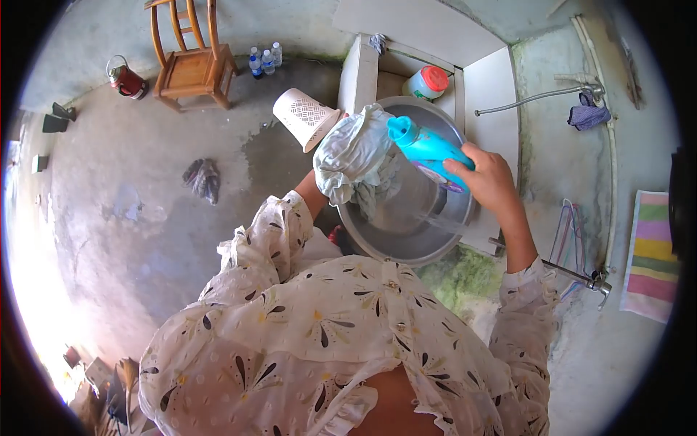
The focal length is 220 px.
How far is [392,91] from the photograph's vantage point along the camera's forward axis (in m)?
1.260

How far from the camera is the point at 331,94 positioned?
4.126 feet

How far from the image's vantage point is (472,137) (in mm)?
1036

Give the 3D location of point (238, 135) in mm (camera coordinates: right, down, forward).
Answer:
(-627, -403, 1139)

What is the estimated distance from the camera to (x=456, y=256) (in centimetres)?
110.9

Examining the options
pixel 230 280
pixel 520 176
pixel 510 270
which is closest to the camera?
pixel 230 280

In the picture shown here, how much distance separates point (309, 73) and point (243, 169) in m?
0.719

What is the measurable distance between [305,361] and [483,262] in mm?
1049

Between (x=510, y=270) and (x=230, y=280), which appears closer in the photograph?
(x=230, y=280)

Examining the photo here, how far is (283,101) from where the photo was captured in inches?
40.12

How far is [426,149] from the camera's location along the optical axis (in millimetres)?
336

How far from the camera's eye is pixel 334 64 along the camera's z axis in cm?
126.7

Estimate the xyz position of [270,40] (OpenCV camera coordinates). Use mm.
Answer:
(-447, -962, 994)

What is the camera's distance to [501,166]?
0.264 meters

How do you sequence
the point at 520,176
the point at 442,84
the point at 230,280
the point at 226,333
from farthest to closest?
1. the point at 442,84
2. the point at 520,176
3. the point at 230,280
4. the point at 226,333

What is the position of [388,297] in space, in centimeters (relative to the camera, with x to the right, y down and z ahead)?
(5.1, 11.3, 25.5)

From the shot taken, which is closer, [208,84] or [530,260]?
[530,260]

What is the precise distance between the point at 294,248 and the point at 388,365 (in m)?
0.246

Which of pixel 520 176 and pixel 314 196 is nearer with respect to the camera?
pixel 314 196

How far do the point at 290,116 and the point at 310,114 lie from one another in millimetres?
103

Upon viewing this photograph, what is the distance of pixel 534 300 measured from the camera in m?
0.237

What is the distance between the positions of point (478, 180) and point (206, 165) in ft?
4.083

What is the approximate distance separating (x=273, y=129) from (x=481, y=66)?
1259mm
